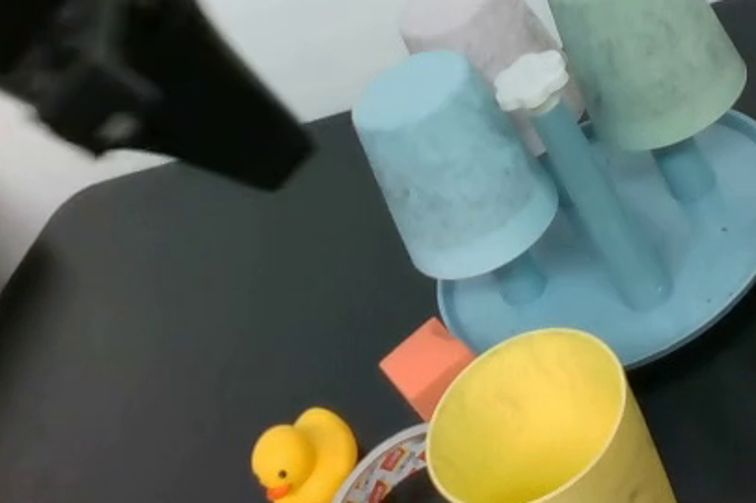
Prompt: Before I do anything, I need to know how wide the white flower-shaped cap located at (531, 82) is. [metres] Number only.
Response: 0.029

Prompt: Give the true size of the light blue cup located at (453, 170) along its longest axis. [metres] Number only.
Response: 0.098

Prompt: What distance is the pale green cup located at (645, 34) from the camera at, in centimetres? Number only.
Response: 46.9

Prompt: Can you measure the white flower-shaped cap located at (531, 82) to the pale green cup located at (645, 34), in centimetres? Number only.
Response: 6.3

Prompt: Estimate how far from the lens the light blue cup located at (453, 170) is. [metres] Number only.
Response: 0.461

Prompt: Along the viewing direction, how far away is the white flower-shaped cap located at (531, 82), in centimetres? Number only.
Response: 43.7

